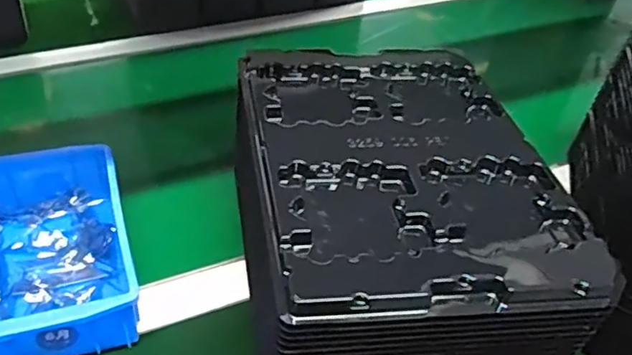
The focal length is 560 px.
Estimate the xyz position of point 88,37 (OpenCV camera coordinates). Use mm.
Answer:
(-337, -207, 811)

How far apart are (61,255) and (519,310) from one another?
36.6 centimetres

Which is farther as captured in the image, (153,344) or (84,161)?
(84,161)

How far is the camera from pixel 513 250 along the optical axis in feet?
1.188

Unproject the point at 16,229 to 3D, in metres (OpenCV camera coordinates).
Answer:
(-0.281, 0.048, 0.497)

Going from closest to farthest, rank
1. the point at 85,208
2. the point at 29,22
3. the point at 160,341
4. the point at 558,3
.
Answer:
the point at 160,341
the point at 85,208
the point at 29,22
the point at 558,3

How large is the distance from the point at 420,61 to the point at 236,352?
1.023 ft

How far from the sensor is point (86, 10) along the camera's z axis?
0.851 meters

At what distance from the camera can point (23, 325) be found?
354 mm

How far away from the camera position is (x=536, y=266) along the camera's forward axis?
1.148ft

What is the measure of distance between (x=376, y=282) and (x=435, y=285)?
1.39 inches

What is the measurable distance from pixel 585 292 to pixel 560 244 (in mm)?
43

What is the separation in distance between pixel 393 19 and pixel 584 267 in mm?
720

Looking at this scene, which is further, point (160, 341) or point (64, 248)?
point (64, 248)

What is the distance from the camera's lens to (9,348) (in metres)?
0.369

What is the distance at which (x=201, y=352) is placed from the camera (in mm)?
421

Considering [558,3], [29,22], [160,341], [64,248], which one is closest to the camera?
[160,341]

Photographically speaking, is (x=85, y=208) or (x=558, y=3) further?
(x=558, y=3)

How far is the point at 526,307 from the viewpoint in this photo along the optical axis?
0.349 metres

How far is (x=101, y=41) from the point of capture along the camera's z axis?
806 mm

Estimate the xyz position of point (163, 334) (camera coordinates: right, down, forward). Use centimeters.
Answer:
(-12.2, 12.6, 43.0)

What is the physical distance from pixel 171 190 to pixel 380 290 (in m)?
0.316

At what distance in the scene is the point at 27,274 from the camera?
0.449 meters
